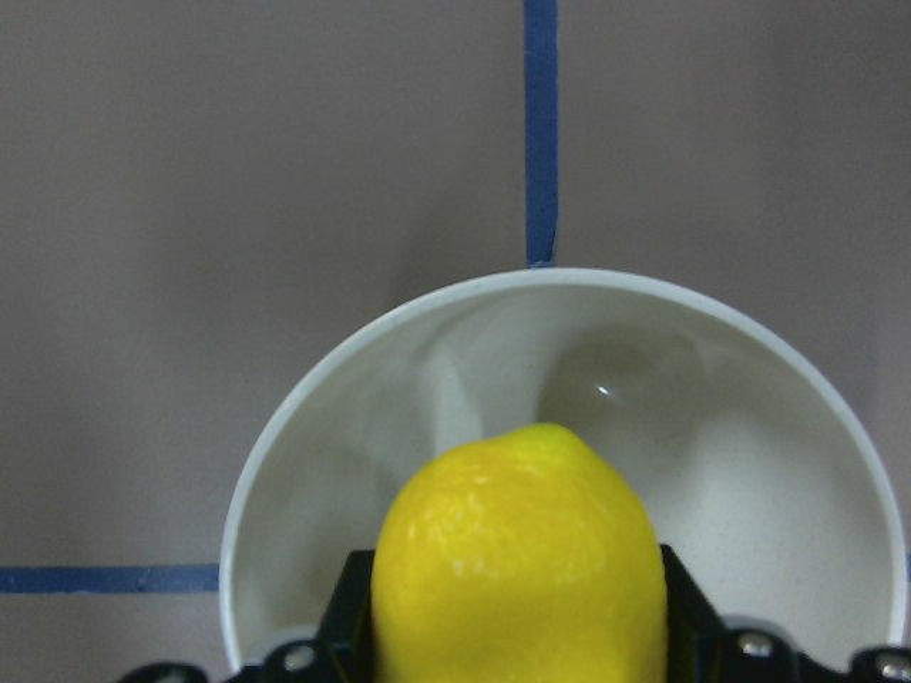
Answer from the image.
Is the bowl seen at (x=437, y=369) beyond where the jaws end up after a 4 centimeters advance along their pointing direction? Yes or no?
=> Yes
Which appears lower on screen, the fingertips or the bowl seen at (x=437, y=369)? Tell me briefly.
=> In the image, the fingertips appear lower than the bowl seen at (x=437, y=369).
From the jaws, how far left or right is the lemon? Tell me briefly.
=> Looks like 0.1 centimeters to the right.
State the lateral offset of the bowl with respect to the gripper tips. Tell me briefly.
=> For the bowl: 1.8 centimeters to the left.
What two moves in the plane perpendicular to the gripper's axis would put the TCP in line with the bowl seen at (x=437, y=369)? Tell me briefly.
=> Go 1.8 centimeters to the left and 4.3 centimeters up.
